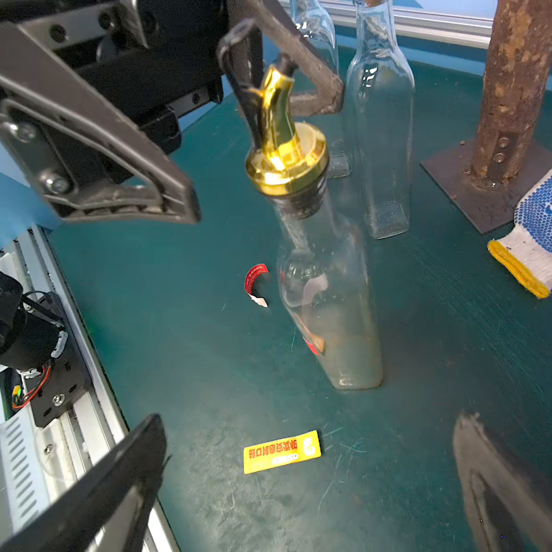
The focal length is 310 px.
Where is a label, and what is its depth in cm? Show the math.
Position in the image: (270, 455)
Endpoints: (243, 461), (318, 443)
Apparent size = √((318 - 243)² + (461 - 443)²) = 77 px
Actual size ≈ 7.9 cm
Distance = focal length · actual size / apparent size = 310 · 7.9 / 77 = 31.8 cm
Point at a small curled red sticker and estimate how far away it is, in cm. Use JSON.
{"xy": [257, 271], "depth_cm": 42.7}
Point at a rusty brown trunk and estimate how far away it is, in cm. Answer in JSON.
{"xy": [527, 24], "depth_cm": 26.3}
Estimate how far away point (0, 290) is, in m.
0.351
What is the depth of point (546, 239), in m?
0.347
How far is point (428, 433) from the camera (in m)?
0.286
